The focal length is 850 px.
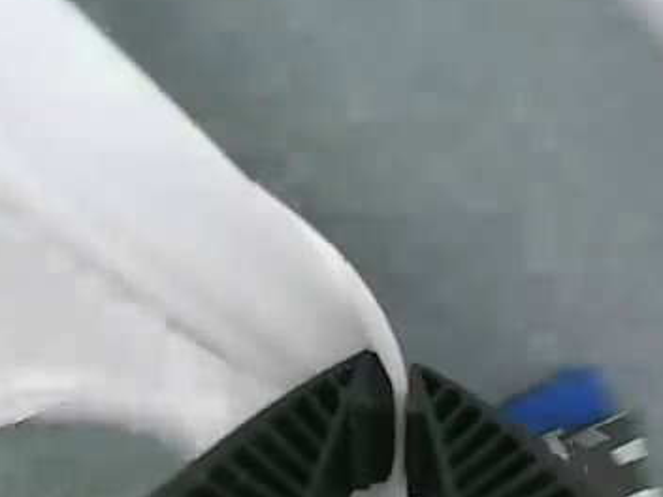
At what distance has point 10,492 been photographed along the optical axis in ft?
1.008

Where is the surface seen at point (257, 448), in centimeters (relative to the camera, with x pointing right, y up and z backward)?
(-0.9, -2.5, -10.9)

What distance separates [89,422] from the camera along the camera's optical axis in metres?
0.321

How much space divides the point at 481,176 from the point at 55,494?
230 millimetres

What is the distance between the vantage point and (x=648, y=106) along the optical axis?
0.472 metres

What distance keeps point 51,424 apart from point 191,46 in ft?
0.511

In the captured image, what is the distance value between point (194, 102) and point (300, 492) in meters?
0.274

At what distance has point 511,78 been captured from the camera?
16.89 inches

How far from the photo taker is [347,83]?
0.388m

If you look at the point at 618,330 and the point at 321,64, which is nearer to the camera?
the point at 321,64

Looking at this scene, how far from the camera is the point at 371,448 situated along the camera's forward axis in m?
0.122

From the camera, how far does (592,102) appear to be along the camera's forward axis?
0.453m

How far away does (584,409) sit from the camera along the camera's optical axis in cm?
39.5

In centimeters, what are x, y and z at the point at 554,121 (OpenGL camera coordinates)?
(11.8, 6.8, -43.9)

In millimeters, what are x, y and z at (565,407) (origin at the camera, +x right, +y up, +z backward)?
(110, -75, -390)

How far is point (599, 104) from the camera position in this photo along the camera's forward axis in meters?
0.454

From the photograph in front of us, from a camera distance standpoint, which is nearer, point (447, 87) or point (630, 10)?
point (447, 87)

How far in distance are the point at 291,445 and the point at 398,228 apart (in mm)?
280

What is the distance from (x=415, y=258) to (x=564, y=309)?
9.0 centimetres

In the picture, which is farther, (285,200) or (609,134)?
(609,134)

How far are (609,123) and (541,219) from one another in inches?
3.07
